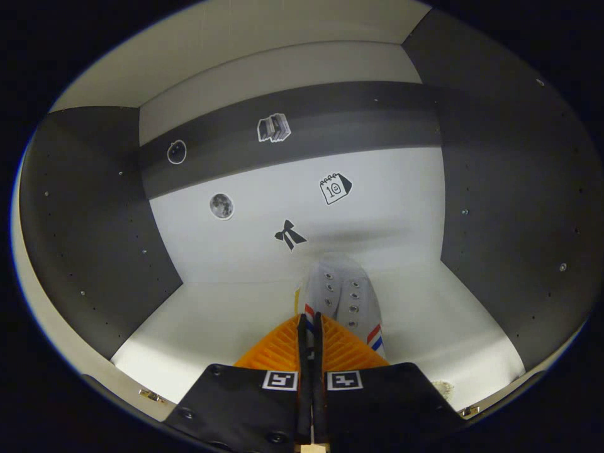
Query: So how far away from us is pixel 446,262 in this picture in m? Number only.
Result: 0.251
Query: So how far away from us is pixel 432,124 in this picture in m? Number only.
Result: 0.201
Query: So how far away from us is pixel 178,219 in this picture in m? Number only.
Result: 0.291
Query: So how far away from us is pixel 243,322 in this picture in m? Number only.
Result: 0.226
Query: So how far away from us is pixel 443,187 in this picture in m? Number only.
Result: 0.232
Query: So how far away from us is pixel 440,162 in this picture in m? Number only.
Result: 0.220
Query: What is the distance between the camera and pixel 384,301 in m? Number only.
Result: 0.221
